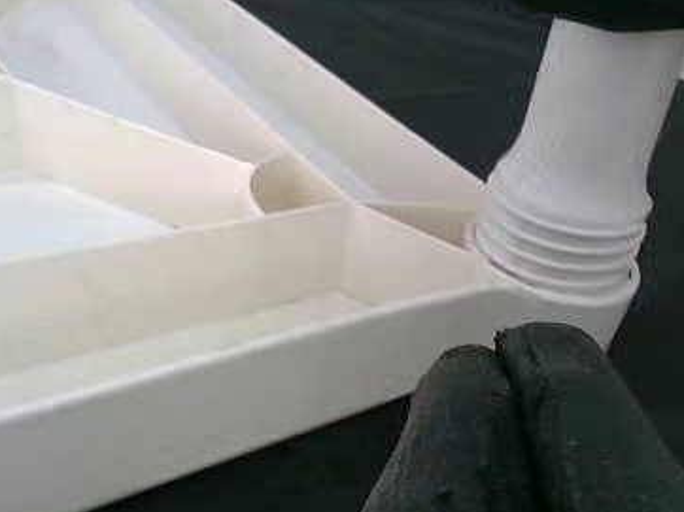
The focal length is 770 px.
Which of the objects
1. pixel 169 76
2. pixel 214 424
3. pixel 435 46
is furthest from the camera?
pixel 435 46

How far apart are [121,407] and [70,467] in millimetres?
17

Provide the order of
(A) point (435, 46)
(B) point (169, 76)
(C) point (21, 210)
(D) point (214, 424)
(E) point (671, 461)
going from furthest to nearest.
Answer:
1. (A) point (435, 46)
2. (B) point (169, 76)
3. (C) point (21, 210)
4. (D) point (214, 424)
5. (E) point (671, 461)

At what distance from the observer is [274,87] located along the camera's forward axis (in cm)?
36.5

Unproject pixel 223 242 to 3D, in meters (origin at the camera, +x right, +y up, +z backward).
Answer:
(-0.033, 0.003, -0.223)

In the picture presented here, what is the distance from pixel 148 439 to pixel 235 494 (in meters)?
0.025

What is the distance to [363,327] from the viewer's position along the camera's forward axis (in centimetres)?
19.3

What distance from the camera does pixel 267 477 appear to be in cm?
18.9

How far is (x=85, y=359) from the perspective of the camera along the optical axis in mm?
215

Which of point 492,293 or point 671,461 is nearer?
point 671,461

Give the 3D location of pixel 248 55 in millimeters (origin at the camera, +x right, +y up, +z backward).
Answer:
(-45, 97, -385)

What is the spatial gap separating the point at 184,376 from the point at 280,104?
0.212 metres

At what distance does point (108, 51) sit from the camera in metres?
0.403

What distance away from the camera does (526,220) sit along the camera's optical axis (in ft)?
0.711

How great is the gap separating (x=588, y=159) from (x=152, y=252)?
0.396 ft

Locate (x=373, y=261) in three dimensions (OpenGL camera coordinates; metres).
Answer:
(0.010, -0.002, -0.242)

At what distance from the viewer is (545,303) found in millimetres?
217

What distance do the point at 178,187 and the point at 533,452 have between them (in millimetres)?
222

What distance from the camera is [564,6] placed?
0.560 feet

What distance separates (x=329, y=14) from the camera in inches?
21.98

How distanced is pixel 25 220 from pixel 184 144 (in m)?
0.056

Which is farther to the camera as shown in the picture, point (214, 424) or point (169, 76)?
point (169, 76)
